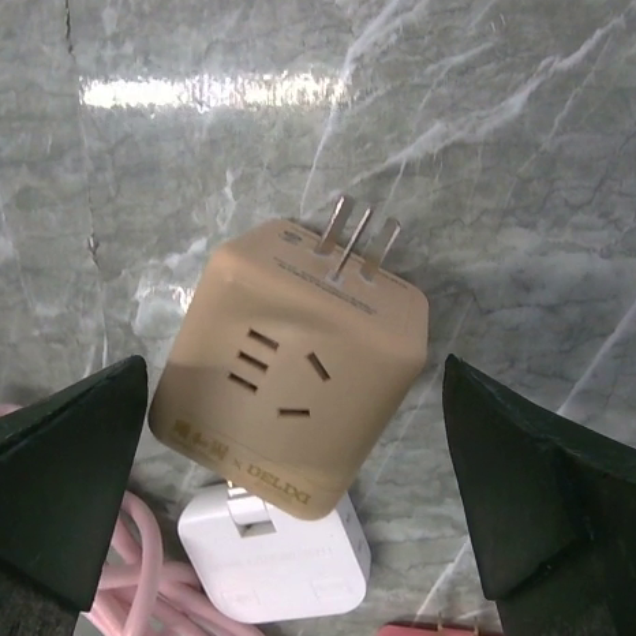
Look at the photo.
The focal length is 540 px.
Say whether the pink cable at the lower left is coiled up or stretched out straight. The pink cable is coiled up.
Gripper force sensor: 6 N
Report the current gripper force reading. The gripper force reading is 6 N.
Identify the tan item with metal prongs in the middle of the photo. It is a plug-in power socket adapter.
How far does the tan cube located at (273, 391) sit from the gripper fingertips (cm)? about 2.3 cm
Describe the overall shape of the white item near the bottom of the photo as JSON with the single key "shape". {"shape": "rounded cube"}
